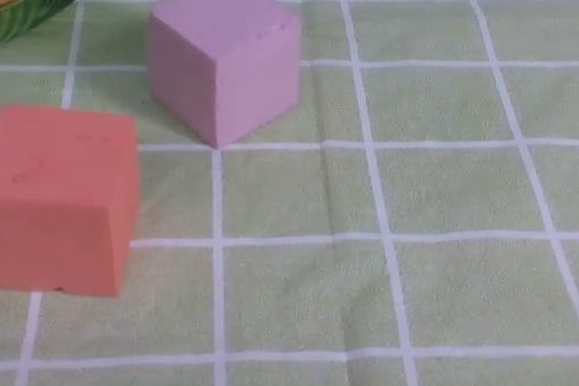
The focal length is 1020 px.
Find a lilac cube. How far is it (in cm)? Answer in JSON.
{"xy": [223, 34], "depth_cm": 30.7}
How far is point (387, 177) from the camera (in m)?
0.317
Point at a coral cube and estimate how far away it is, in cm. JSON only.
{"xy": [53, 188], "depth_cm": 25.6}
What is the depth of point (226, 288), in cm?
28.2
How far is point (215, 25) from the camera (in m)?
0.310
